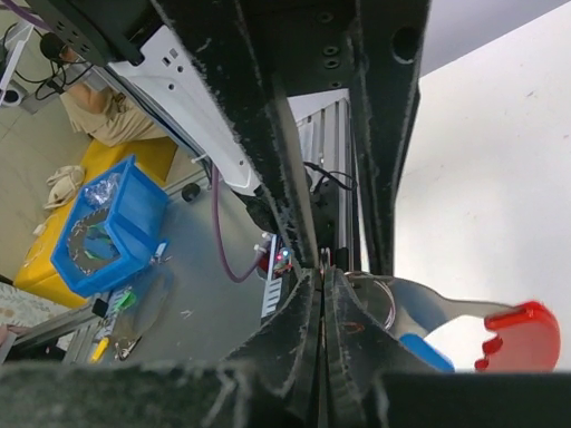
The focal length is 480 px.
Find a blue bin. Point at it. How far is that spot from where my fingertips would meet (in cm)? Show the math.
Where the fingertips would meet: at (324, 278), depth ≈ 14.9 cm
Blue bin: at (138, 198), depth ≈ 92.0 cm
Forward = object depth - fingertip depth = 92.0 - 14.9 = 77.1 cm
Right of the fingertips ≈ -36.2 cm
Down from the fingertips ≈ -5.9 cm
Straight-line distance = sqrt(forward^2 + right^2 + down^2) = sqrt(77.1^2 + (-36.2)^2 + (-5.9)^2) = 85.4 cm
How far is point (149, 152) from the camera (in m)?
2.779
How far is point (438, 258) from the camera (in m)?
0.530
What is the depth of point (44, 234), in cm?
266.8
